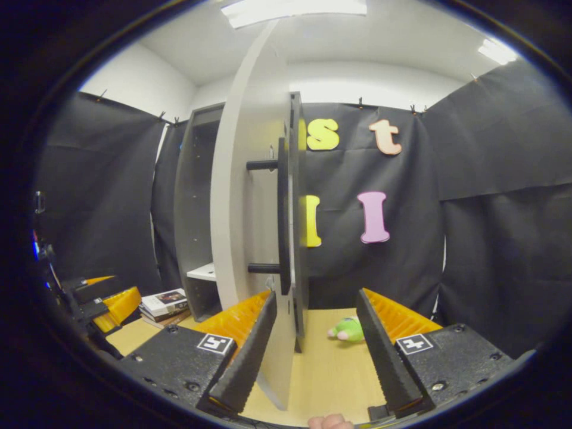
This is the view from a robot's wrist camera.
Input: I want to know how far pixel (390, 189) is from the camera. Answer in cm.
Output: 90.5 cm.
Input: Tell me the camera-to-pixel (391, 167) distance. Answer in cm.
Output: 91.6 cm.
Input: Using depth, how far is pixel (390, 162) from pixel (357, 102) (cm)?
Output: 55.1 cm.
